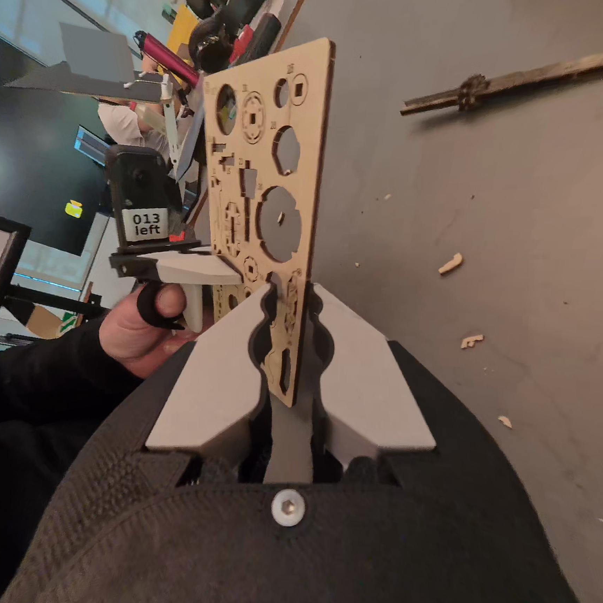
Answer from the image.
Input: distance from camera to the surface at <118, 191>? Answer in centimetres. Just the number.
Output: 23.9
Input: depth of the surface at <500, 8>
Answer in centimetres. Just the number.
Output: 16.3
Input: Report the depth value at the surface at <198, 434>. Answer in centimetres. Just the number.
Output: 6.3
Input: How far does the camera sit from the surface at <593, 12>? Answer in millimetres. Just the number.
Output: 127
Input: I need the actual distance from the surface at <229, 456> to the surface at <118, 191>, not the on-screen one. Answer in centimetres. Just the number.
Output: 25.7
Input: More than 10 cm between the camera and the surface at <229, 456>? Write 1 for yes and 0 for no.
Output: 0
